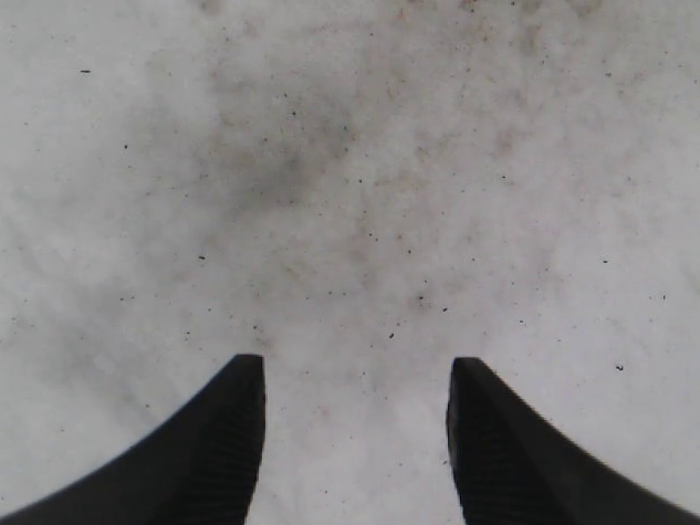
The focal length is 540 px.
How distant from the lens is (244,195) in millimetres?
202

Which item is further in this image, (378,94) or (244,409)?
(378,94)

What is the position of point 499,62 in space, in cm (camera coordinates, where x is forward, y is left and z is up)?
(22.1, -6.1, 8.2)

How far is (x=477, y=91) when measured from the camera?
0.719 feet

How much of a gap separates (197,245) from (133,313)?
3.2 centimetres

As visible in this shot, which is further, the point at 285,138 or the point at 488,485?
the point at 285,138

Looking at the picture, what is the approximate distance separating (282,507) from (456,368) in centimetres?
12.2

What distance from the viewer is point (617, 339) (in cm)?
23.2

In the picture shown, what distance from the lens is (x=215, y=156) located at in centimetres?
20.0

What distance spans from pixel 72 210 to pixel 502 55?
0.175 meters

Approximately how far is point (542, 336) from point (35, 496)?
194 mm

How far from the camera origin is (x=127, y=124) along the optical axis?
194 millimetres

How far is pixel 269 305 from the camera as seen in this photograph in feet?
0.669

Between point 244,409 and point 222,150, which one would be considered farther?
point 222,150

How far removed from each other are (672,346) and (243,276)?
183mm

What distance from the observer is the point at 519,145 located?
8.77 inches

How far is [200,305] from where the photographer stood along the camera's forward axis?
0.654 ft

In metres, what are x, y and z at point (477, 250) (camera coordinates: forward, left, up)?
(0.220, -0.051, 0.005)

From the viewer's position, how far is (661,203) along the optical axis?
9.27 inches

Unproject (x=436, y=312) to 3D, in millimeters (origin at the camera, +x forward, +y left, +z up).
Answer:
(217, -34, -20)
